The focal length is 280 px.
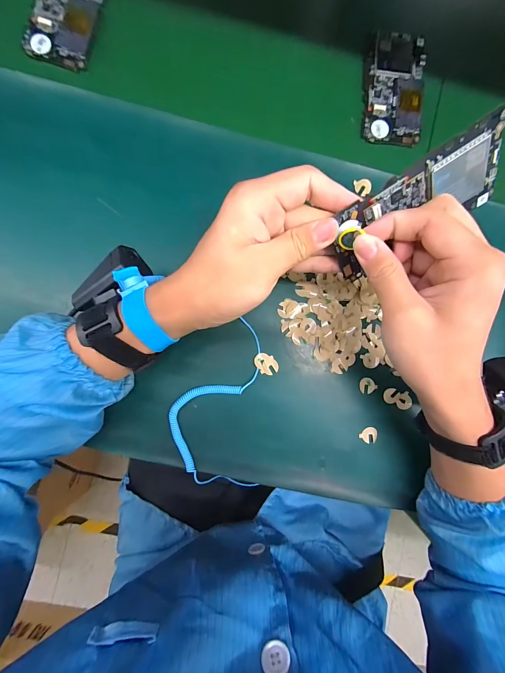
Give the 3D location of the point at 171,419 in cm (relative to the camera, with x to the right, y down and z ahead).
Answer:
(-8.3, 8.8, 28.6)

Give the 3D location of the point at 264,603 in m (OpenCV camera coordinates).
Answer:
(0.010, 0.221, 0.212)

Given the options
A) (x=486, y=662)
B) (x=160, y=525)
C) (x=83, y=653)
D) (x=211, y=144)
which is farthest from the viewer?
(x=160, y=525)

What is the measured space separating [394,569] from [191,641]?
3.790ft

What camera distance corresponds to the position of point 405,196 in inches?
7.62

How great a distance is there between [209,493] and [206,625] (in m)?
0.268

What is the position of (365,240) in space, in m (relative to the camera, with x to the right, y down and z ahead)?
(0.080, -0.066, 0.192)

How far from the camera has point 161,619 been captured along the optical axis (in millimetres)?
182

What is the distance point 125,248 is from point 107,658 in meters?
0.277

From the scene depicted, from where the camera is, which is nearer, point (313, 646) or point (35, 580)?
point (313, 646)

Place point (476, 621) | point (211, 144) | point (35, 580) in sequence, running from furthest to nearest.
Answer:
point (35, 580)
point (211, 144)
point (476, 621)

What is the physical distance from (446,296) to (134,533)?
507mm

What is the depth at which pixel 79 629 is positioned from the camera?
6.79 inches

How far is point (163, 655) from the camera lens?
158mm

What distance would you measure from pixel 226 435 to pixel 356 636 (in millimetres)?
214

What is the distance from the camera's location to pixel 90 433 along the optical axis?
0.882 ft

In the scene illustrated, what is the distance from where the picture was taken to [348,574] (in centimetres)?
37.0

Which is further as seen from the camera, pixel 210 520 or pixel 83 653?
pixel 210 520

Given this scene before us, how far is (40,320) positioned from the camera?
0.755 feet

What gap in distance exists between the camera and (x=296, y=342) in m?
0.294

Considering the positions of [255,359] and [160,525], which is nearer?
[255,359]

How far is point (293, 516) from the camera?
15.70 inches

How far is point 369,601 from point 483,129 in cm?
55.8
